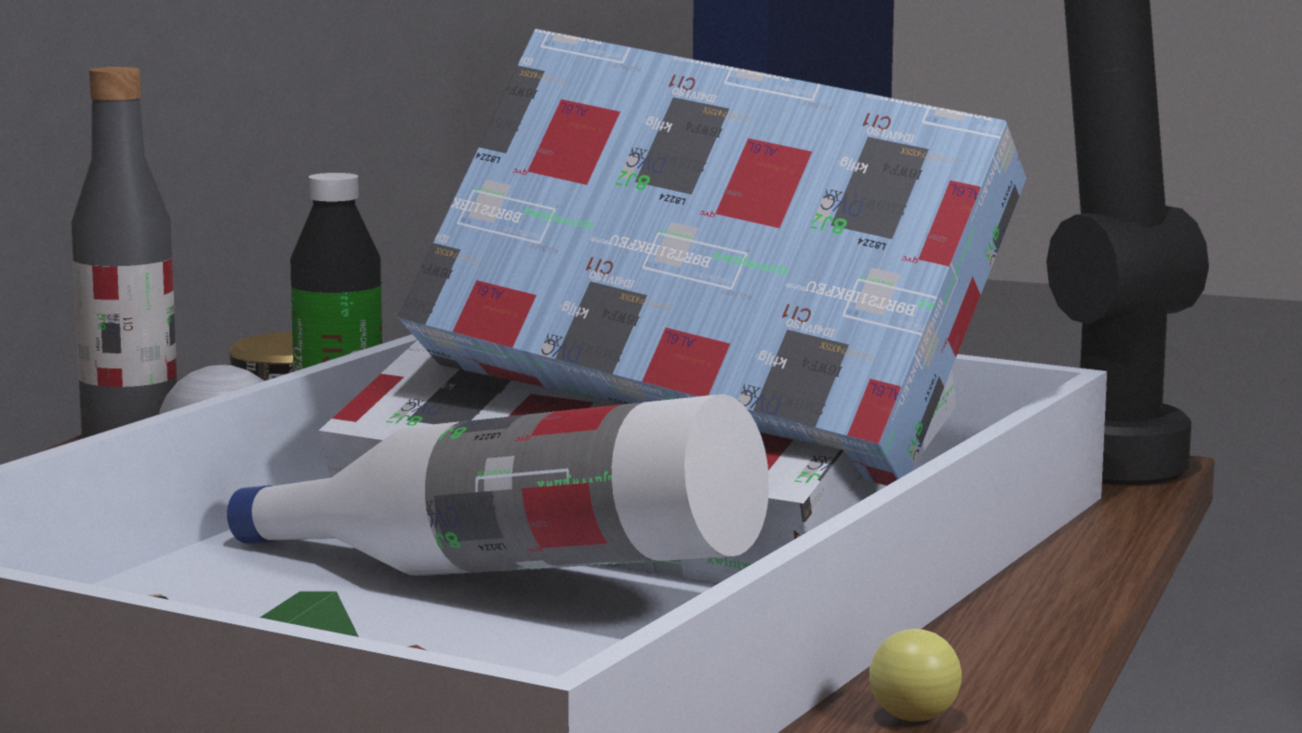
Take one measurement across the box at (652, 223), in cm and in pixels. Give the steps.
Real span ≈ 29.0 cm
Edges: (466, 173), (974, 310)
Apparent span = √((974 - 466)² + (310 - 173)²) = 526 px
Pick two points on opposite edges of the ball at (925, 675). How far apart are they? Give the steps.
Real span ≈ 3.9 cm
Edges: (870, 675), (961, 675)
Apparent span = 961 - 870 = 91 px
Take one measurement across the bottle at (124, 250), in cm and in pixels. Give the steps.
Real span ≈ 5.9 cm
Edges: (72, 253), (171, 249)
Apparent span = √((171 - 72)² + (253 - 249)²) = 99 px
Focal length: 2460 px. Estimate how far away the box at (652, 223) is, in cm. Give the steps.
Depth = focal length × real span / apparent span = 2460 × 29.0 / 526 = 135.6 cm
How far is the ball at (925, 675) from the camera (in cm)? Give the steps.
Depth = focal length × real span / apparent span = 2460 × 3.9 / 91 = 105.4 cm
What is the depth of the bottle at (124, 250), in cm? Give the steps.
Depth = focal length × real span / apparent span = 2460 × 5.9 / 99 = 146.6 cm
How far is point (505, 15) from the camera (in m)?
4.983
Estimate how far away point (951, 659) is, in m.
1.056
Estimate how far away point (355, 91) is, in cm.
463.4
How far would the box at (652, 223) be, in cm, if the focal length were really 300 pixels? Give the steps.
Depth = focal length × real span / apparent span = 300 × 29.0 / 526 = 16.5 cm
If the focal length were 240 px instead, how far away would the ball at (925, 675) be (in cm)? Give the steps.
Depth = focal length × real span / apparent span = 240 × 3.9 / 91 = 10.3 cm
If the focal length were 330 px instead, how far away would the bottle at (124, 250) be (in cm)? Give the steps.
Depth = focal length × real span / apparent span = 330 × 5.9 / 99 = 19.7 cm
